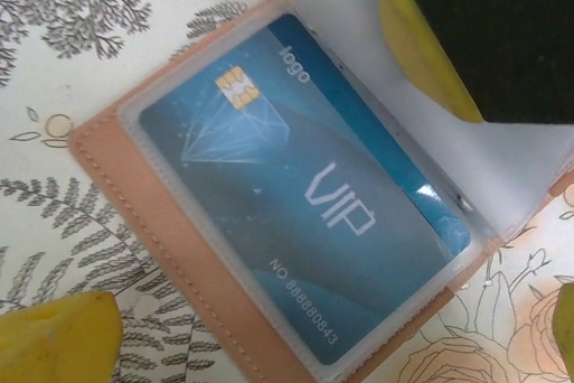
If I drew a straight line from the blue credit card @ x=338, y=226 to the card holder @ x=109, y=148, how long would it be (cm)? About 7.0 centimeters
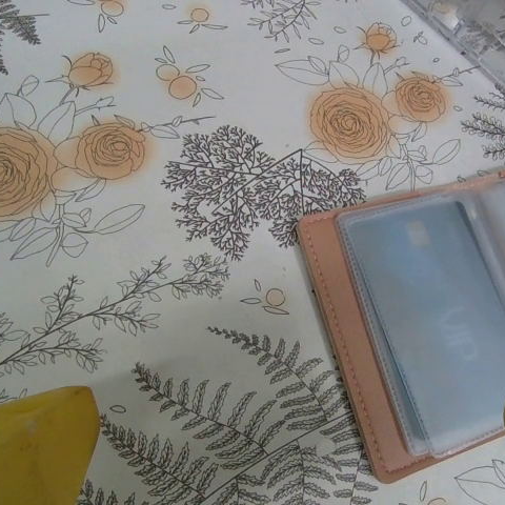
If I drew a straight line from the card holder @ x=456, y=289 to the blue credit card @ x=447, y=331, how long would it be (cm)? About 1.8 centimeters
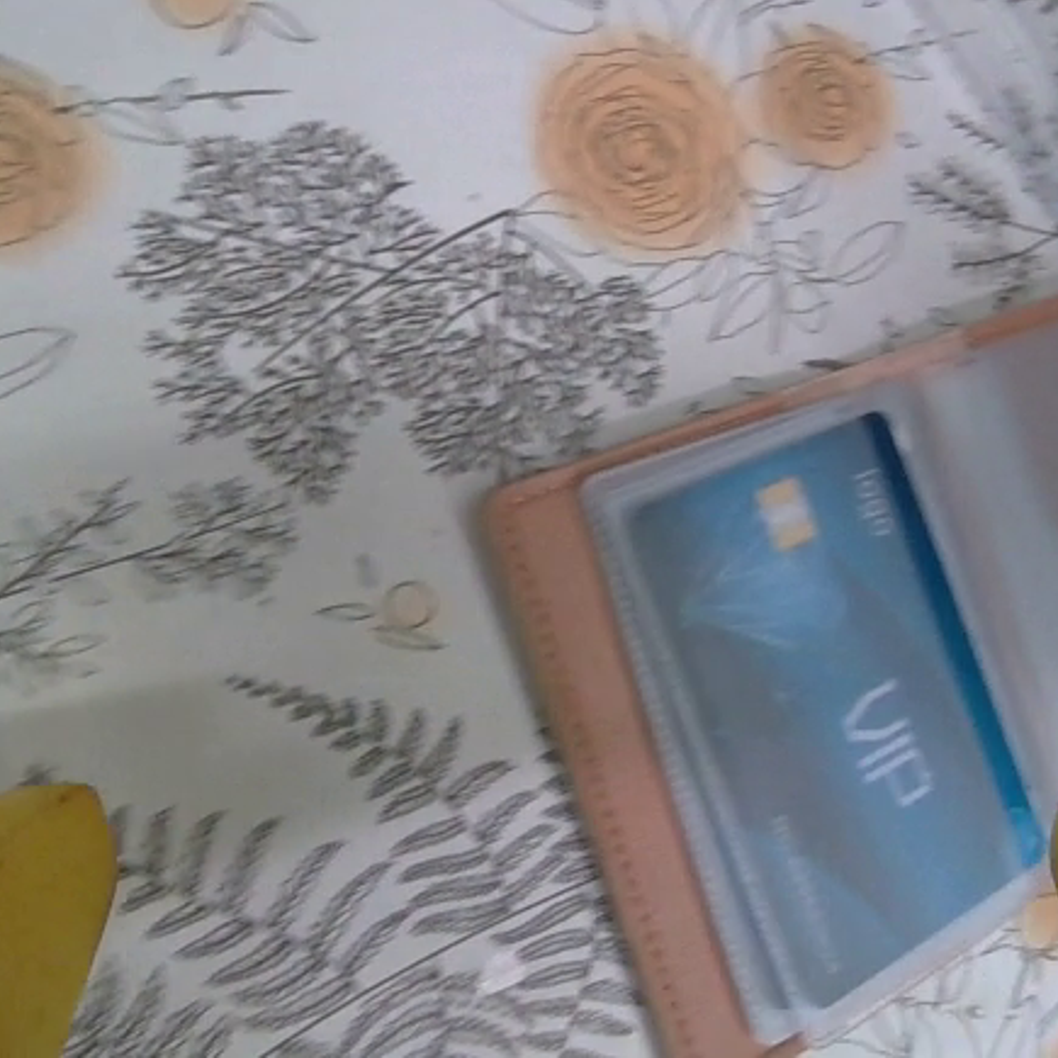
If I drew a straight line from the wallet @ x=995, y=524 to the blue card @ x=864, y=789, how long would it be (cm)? About 5.6 centimeters
